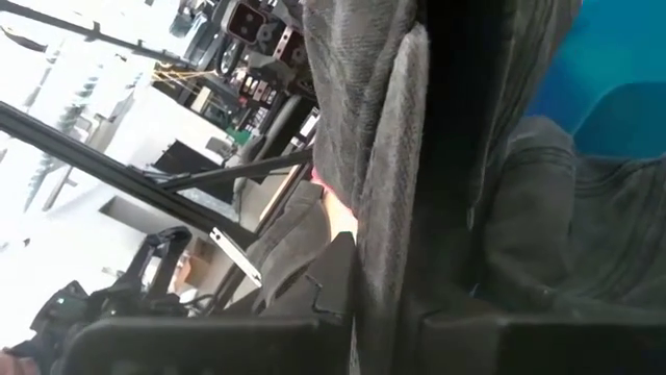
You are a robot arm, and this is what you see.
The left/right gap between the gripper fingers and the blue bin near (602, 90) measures 18 centimeters right.
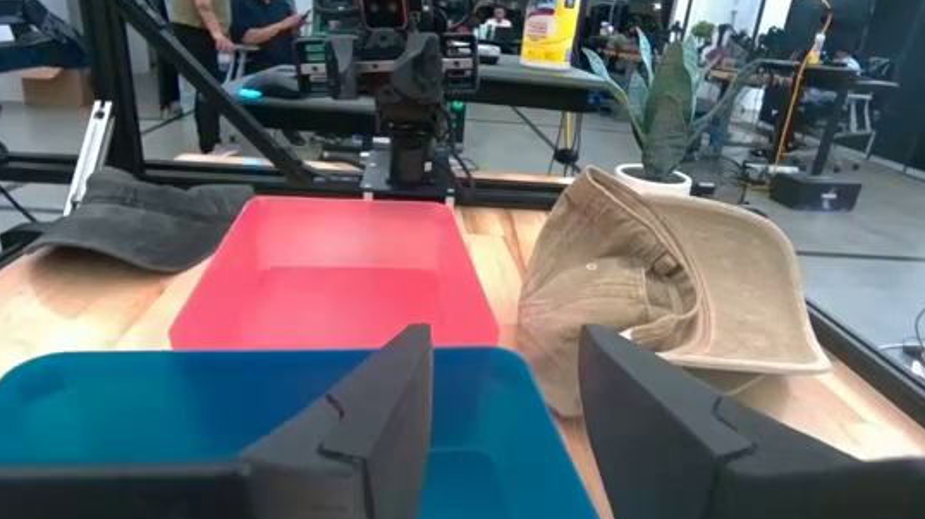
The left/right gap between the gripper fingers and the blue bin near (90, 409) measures 20 centimeters left.
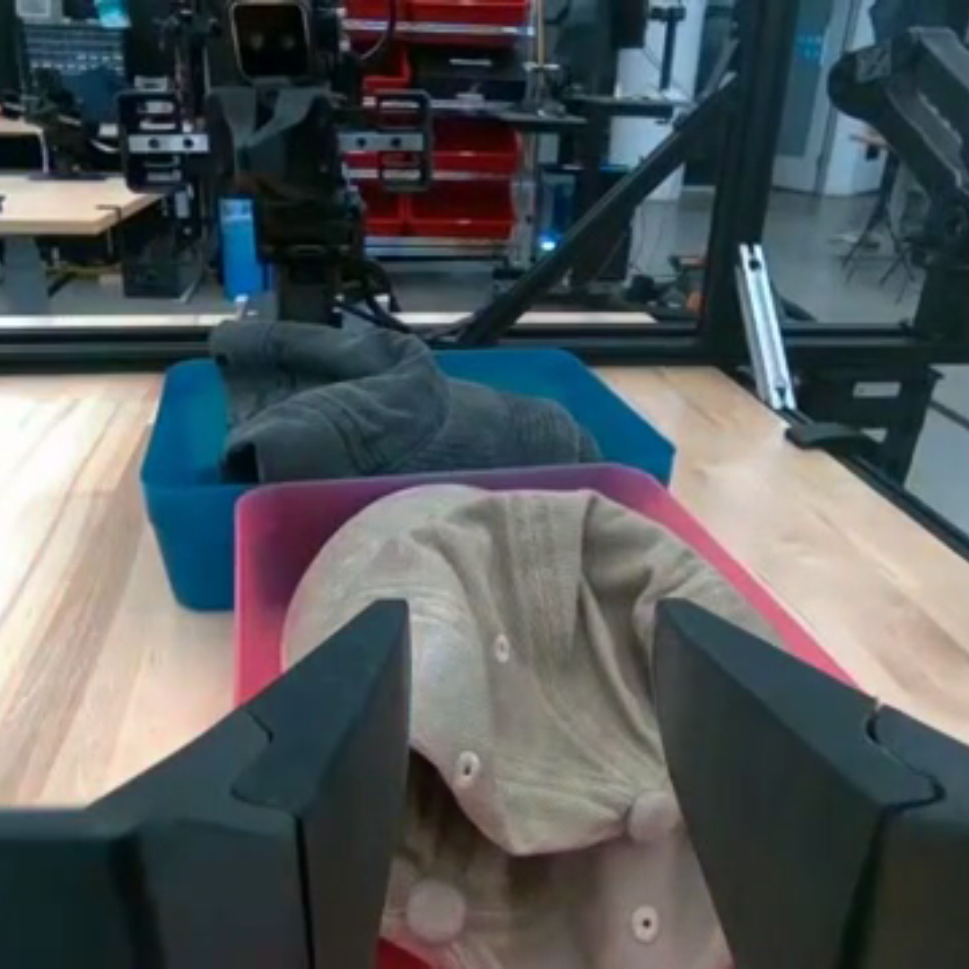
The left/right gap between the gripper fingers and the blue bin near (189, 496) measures 13 centimeters left.
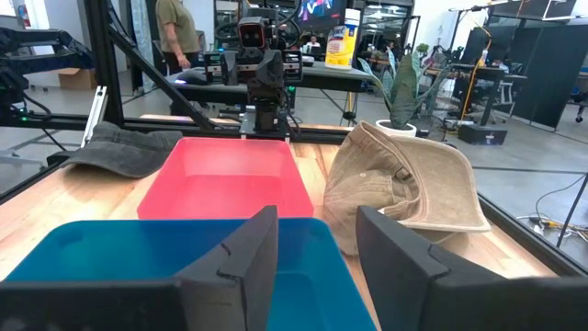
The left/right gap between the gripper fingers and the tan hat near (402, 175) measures 15 centimeters right.
